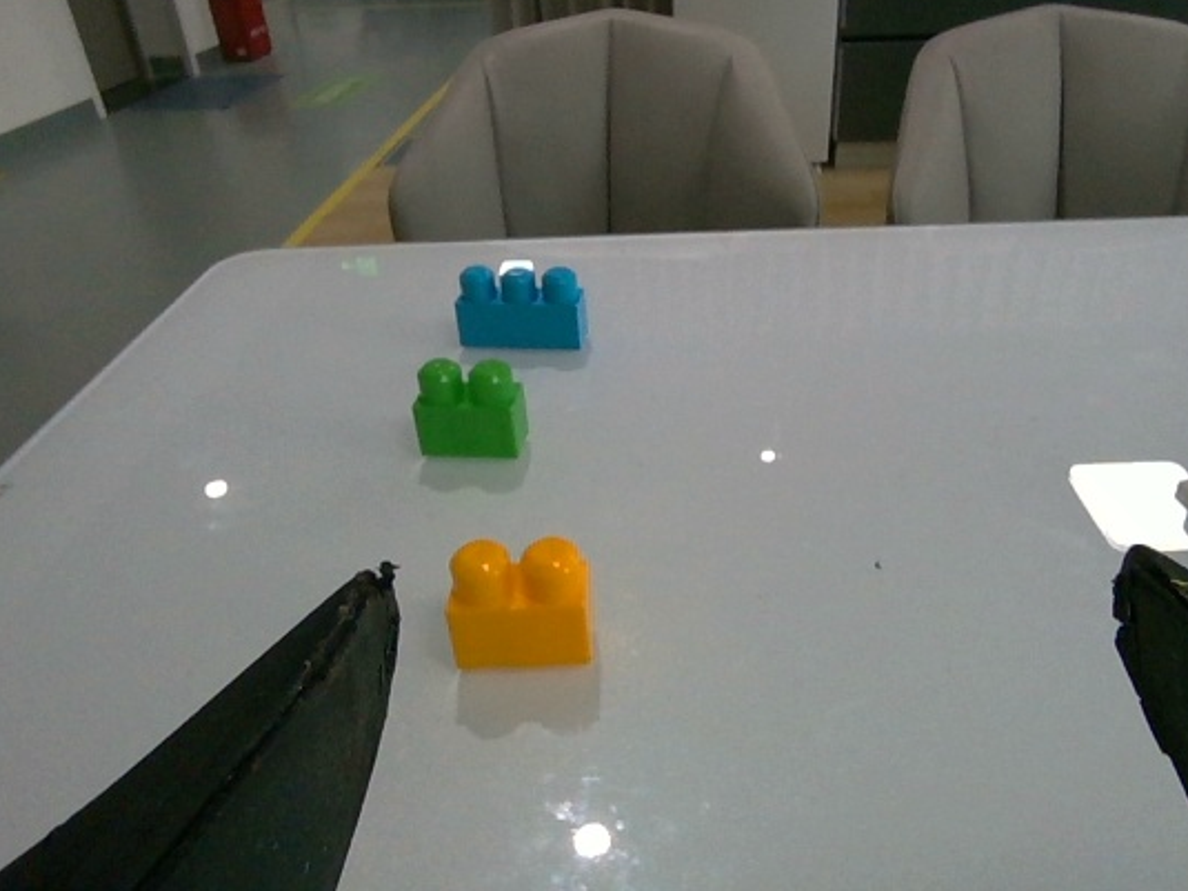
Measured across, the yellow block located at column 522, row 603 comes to 6.5 cm.
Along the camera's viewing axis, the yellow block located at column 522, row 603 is 39.6 cm out.
